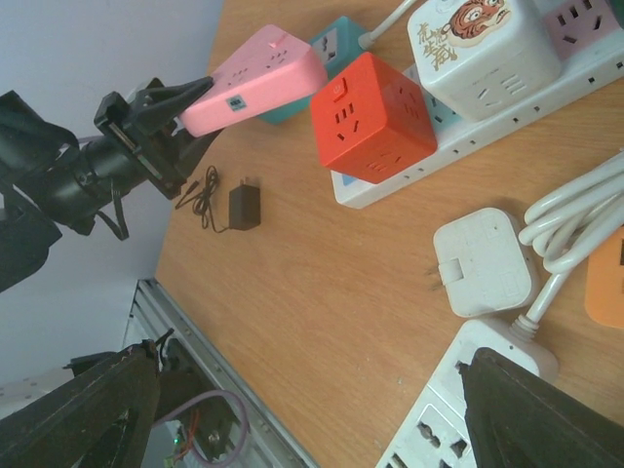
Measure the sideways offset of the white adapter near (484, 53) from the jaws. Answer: Right by 8.3 cm.
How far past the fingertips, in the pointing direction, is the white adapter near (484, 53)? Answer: 13.4 cm.
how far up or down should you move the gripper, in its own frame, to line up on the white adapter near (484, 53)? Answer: Up by 6.9 cm.
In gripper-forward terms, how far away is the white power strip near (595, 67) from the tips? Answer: 15.0 cm.
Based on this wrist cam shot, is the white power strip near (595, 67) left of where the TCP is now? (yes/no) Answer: No.
